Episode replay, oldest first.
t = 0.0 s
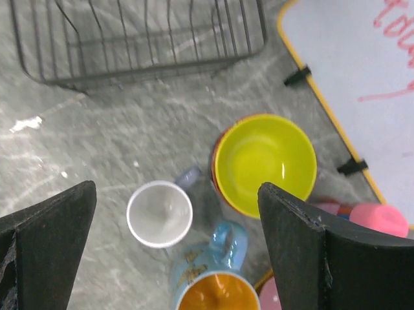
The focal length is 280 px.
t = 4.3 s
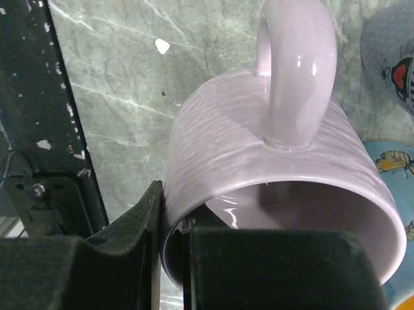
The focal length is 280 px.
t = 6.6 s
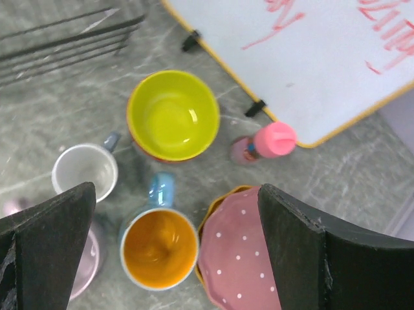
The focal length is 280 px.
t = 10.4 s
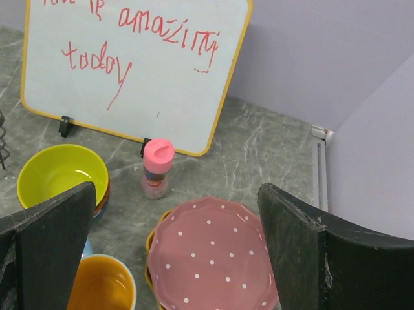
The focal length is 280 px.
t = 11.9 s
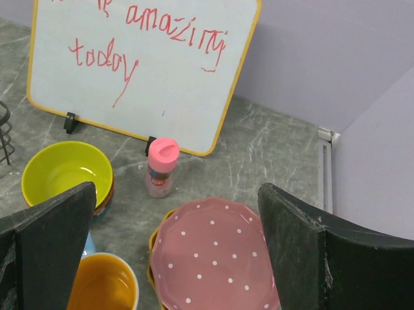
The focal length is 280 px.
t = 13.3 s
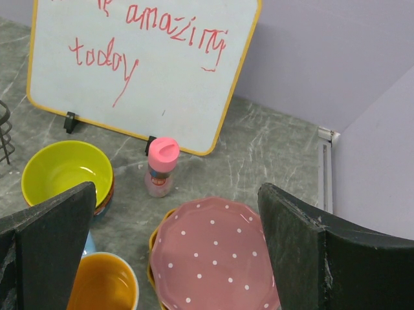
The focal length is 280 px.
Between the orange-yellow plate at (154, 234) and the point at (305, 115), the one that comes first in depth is the orange-yellow plate at (154, 234).
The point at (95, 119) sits 490 millimetres from the camera.
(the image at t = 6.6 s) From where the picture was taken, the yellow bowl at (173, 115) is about 391 millimetres away.
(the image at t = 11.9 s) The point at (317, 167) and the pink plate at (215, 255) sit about 308 millimetres from each other.
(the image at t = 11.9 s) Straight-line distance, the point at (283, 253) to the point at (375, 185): 469 millimetres.
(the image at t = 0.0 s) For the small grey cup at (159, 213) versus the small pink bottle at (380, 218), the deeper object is the small grey cup.
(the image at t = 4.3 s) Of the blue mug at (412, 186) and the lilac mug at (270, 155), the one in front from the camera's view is the lilac mug.
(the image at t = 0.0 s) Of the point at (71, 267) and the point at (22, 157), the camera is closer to the point at (71, 267).
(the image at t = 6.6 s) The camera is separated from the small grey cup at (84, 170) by 339 millimetres.
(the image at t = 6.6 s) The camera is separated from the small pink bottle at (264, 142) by 348 millimetres.
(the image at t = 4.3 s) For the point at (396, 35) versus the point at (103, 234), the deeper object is the point at (396, 35).
